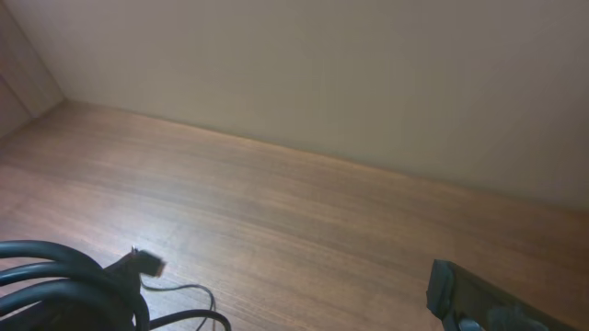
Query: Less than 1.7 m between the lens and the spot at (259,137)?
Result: yes
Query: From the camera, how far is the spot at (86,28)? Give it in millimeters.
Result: 719 mm
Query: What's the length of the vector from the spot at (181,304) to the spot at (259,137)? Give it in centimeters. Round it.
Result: 43 cm
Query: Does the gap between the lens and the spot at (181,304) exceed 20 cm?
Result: yes
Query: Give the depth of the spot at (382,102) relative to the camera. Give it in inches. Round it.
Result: 23 in
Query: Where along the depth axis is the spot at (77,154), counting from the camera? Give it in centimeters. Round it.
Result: 76 cm
